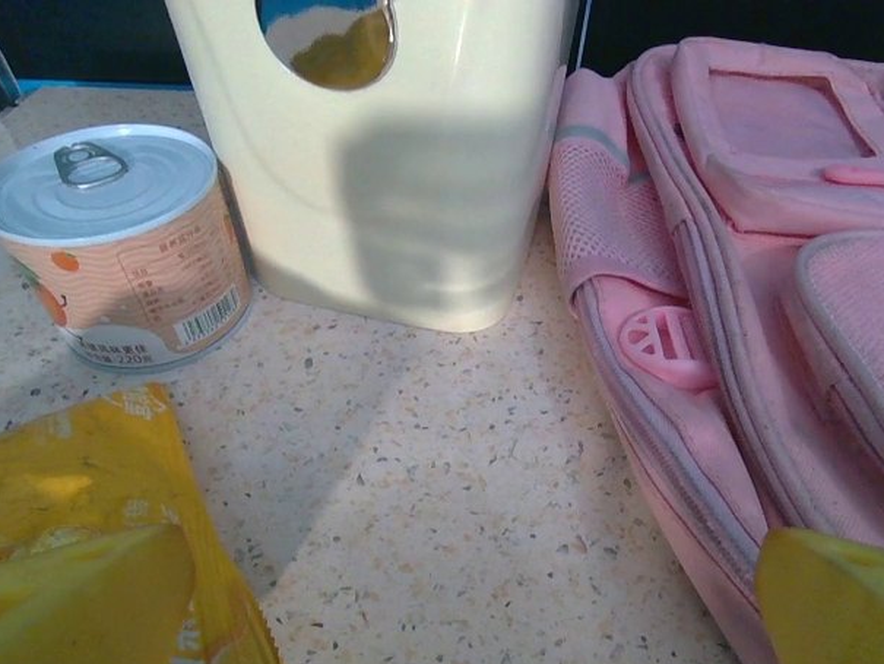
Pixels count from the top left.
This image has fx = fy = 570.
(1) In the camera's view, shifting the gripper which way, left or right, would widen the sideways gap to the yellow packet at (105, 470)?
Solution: right
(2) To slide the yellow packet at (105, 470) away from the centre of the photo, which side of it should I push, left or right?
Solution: right
